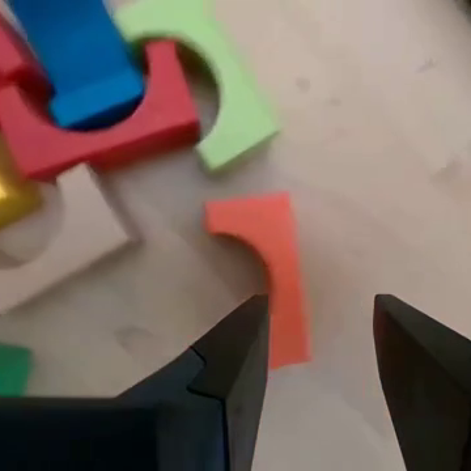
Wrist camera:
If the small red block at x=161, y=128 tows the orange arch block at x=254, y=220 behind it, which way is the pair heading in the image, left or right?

Left.

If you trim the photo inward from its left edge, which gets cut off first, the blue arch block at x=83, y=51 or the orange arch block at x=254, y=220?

The blue arch block.

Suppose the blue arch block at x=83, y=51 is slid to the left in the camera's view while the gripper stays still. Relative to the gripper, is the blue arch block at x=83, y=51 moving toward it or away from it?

Away from it.

